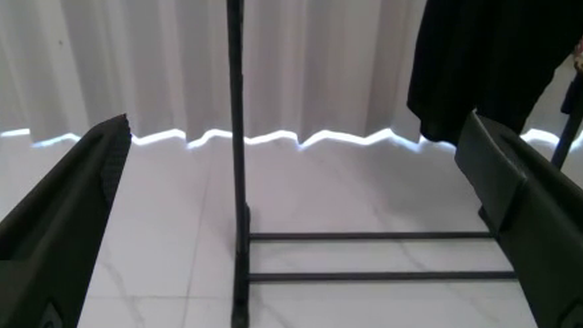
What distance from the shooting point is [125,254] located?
1113 mm

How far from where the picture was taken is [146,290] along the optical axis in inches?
40.55

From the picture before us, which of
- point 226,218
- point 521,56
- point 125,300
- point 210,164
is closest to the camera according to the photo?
point 521,56

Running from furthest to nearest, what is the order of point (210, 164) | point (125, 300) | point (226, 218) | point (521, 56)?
point (210, 164) > point (226, 218) > point (125, 300) > point (521, 56)

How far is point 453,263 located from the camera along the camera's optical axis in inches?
46.46

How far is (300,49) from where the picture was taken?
4.581 feet

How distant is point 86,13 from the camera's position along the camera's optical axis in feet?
4.128

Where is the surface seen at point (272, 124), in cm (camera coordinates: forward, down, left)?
(155.7, -14.5, 7.1)

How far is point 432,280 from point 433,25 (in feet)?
2.048

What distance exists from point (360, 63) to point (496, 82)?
2.148ft

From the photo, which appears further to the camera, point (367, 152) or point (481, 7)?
point (367, 152)

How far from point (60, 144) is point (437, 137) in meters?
1.239

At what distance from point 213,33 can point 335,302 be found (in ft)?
2.872

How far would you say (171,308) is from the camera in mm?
996

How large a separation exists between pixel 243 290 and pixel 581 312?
936 millimetres

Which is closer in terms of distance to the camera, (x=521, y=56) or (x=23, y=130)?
(x=521, y=56)

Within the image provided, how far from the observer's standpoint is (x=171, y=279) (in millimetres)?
1061

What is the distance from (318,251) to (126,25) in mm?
892

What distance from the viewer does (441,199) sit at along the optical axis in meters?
1.385

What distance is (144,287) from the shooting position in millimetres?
1036

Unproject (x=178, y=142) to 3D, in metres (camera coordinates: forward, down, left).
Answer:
(1.514, -0.076, 0.407)

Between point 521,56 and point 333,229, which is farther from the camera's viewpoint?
point 333,229

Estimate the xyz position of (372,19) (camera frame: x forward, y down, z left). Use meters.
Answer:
(1.367, -0.462, -0.255)
